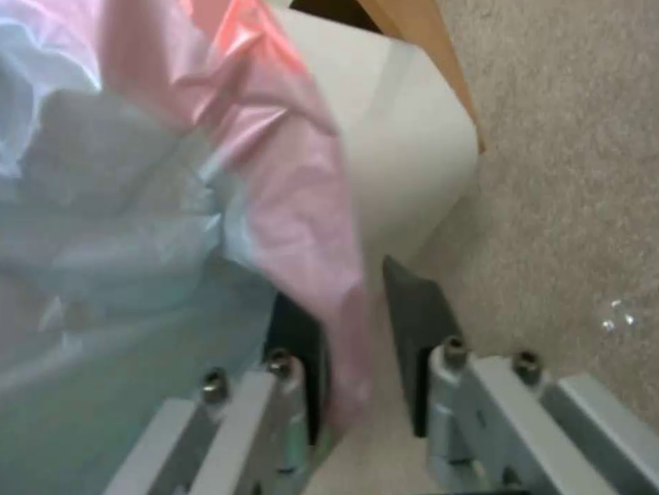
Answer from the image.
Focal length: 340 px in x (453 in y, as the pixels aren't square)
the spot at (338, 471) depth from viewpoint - 528mm
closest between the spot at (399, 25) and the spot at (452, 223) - the spot at (399, 25)
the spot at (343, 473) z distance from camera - 521mm
